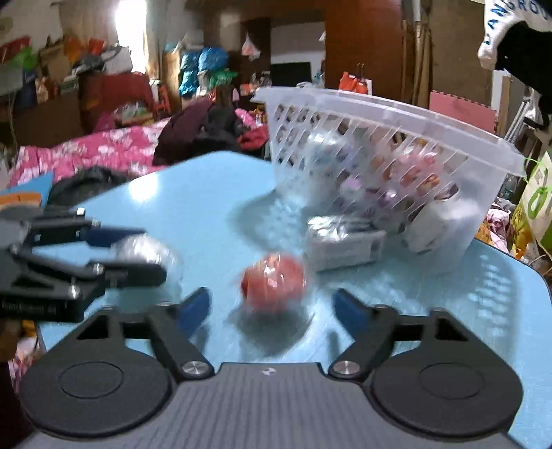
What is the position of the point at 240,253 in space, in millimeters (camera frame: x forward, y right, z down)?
(224, -28, 19)

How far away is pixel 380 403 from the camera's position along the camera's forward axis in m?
0.042

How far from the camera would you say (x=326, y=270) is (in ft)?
0.681

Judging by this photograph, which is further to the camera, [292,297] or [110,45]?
[110,45]

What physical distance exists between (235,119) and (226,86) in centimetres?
201.6

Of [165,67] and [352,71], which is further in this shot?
[165,67]

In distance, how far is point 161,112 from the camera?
3.035m

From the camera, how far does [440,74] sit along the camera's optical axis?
5.847ft

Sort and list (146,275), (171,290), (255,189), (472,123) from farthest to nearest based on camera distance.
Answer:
1. (472,123)
2. (255,189)
3. (171,290)
4. (146,275)

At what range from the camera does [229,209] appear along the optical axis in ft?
0.938

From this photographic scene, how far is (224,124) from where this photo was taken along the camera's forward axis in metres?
1.104

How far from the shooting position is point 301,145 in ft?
0.823

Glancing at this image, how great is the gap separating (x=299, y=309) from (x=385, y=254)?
0.106m

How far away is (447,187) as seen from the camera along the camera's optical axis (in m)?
0.157

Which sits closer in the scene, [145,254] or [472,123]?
[145,254]

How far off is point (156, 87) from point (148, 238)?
3616 millimetres

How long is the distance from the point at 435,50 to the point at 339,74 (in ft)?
3.575

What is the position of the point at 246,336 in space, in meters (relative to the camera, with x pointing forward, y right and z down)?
(0.155, -0.017, 0.067)

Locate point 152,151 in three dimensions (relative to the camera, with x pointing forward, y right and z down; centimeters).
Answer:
(131.4, -68.7, -45.9)

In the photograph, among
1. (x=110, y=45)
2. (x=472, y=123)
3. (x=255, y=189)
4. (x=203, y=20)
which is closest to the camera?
(x=255, y=189)

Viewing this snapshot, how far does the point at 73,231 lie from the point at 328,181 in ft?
0.767

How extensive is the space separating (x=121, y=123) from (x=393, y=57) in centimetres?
274.2

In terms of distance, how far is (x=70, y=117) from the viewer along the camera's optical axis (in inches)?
76.27
